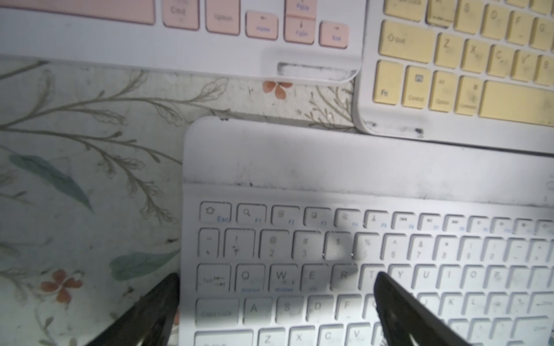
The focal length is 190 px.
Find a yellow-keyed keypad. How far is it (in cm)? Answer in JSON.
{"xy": [387, 90], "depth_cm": 9.6}
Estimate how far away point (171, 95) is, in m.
0.085
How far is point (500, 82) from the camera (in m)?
0.109
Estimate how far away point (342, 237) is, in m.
0.101
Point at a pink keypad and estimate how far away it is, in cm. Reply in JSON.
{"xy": [222, 20], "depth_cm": 8.3}
